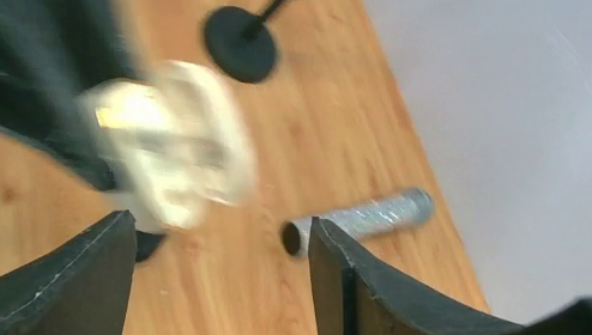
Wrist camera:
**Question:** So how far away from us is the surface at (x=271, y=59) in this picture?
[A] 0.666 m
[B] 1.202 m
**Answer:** A

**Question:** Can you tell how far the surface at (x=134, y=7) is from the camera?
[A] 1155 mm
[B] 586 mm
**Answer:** B

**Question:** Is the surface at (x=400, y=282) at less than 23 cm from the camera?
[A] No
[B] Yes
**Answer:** B

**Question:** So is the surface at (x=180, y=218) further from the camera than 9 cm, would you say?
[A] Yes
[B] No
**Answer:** A

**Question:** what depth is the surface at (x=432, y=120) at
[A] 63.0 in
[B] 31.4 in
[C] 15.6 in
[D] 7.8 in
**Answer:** B

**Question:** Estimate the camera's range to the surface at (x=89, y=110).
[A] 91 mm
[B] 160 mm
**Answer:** B

